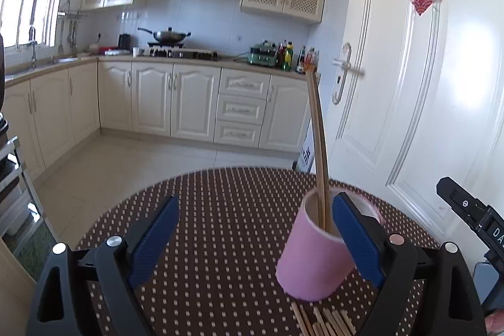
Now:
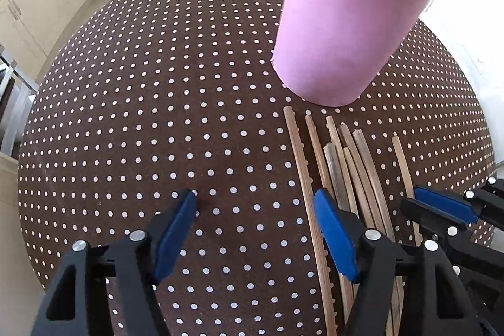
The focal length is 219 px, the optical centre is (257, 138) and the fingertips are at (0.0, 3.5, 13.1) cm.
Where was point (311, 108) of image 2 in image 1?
[303, 303]
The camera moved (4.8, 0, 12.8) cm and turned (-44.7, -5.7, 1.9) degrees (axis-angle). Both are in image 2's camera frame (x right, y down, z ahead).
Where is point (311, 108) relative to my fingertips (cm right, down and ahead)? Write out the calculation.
In image 1: (303, 303)
Lens distortion: too large to triangulate
Estimated depth ≈ 14.4 cm
Right of the camera ≈ 3.7 cm
Down from the camera ≈ -2.1 cm
Offset = (right, down, depth) - fingertips = (3.7, -2.1, 14.4) - (0.0, 3.5, 13.1) = (3.7, -5.6, 1.3) cm
Would closing now pinch that exact spot? no
